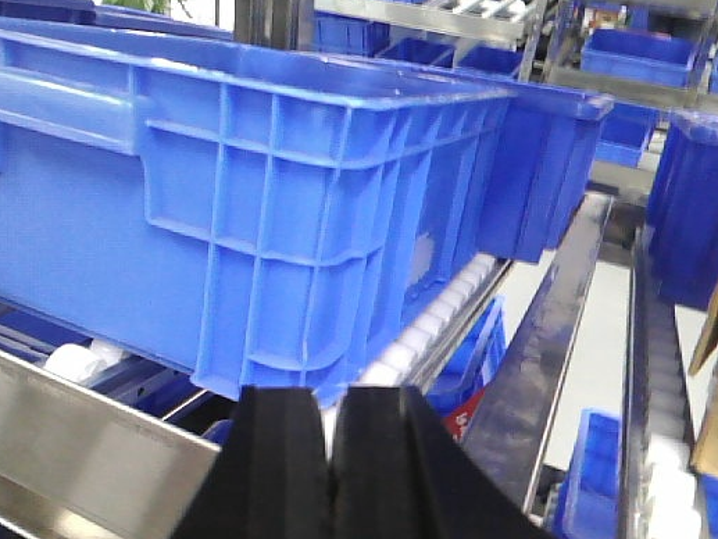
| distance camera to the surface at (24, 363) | 0.338 m |
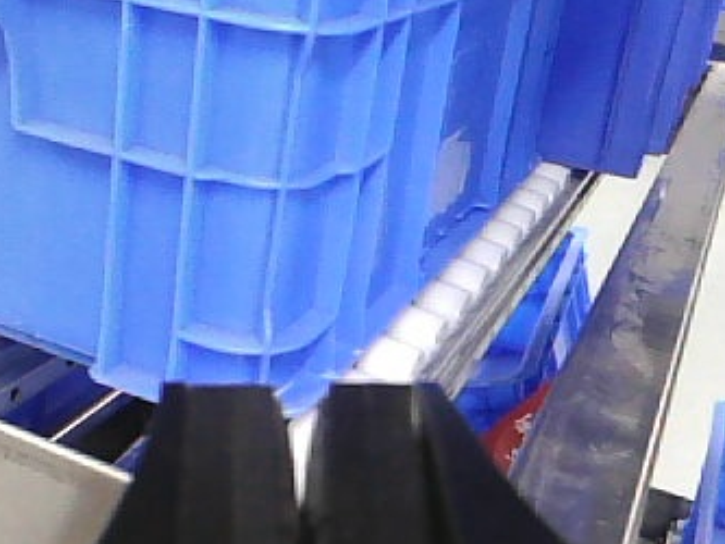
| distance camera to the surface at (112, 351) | 0.376 m |
